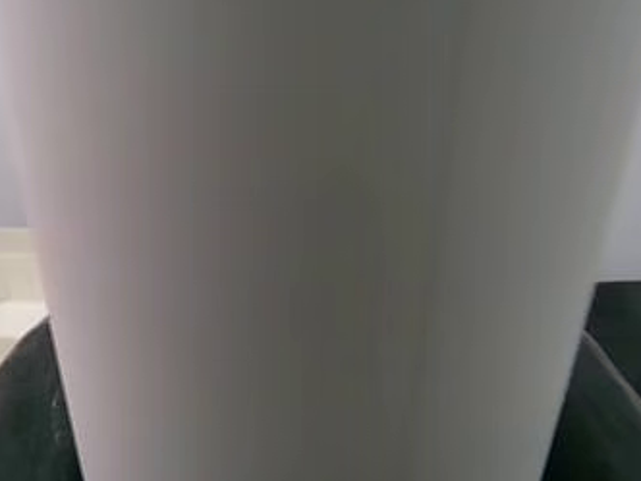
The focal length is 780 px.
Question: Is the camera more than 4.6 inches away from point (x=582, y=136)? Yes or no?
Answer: no

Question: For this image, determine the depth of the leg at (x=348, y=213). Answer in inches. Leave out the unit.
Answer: 2.0

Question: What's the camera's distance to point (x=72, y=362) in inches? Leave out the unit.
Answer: 2.2

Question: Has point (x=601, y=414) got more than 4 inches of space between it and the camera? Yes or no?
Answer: no

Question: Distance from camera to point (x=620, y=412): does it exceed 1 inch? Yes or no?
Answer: yes

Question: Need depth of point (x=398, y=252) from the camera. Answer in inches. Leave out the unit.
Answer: 2.1

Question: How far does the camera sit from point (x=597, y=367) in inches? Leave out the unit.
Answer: 2.8

